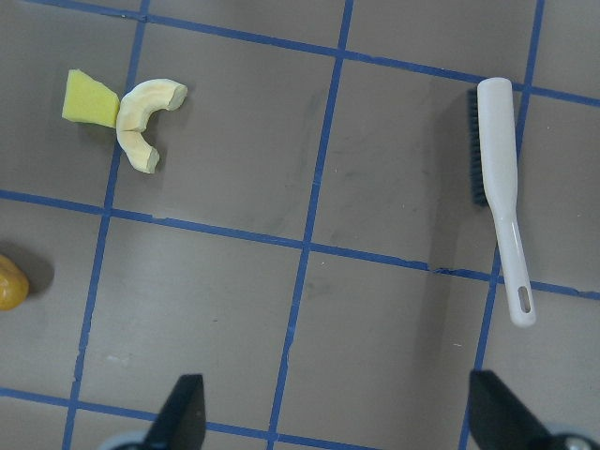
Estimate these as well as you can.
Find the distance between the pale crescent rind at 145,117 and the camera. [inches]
20.1 inches.
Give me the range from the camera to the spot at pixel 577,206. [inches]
21.4 inches.
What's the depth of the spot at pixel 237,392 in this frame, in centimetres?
53.5 centimetres.
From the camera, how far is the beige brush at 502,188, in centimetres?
49.3 centimetres.
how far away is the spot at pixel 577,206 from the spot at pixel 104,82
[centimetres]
60.7 centimetres.
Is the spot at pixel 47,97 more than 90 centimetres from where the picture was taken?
No.
